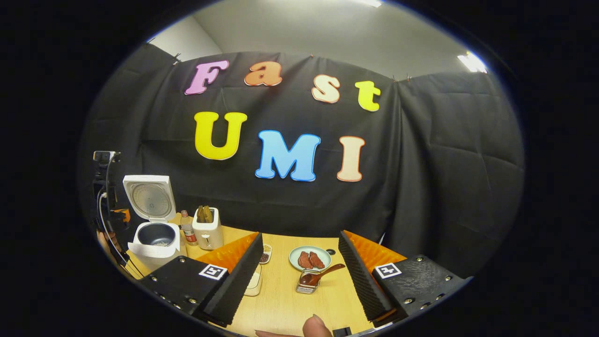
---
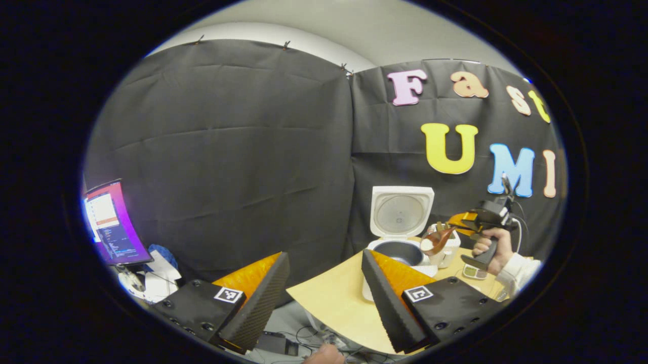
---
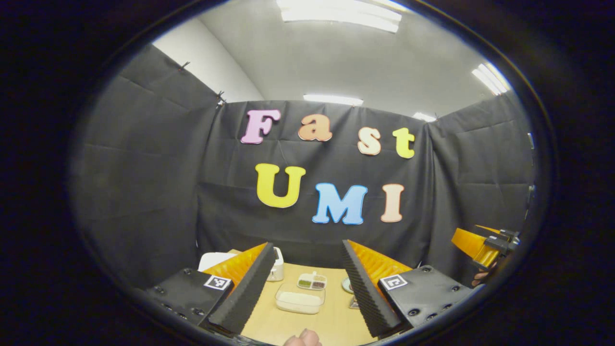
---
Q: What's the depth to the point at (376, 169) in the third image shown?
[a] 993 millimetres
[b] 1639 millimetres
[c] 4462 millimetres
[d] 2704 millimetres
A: a
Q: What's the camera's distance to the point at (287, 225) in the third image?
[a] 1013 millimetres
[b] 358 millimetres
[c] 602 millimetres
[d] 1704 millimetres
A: a
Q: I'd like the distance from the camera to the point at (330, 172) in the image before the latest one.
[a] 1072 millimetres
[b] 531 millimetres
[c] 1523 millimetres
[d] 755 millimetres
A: a
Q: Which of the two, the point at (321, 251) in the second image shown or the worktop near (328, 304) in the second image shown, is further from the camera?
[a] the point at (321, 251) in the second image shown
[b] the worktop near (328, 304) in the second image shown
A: a
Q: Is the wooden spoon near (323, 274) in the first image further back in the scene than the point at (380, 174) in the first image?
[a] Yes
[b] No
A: b
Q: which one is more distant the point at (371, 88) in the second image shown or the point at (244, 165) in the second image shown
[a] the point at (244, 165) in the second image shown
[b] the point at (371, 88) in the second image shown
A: b
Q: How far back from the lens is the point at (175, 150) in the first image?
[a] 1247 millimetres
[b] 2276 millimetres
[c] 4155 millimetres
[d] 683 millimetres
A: d
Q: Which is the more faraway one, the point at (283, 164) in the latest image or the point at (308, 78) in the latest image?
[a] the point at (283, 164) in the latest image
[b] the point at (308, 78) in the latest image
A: b
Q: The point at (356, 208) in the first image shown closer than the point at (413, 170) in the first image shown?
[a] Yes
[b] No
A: b
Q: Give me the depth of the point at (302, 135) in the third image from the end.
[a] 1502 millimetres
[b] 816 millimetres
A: b
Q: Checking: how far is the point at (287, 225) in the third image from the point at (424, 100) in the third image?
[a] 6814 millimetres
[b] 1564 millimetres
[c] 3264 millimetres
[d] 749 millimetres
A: c
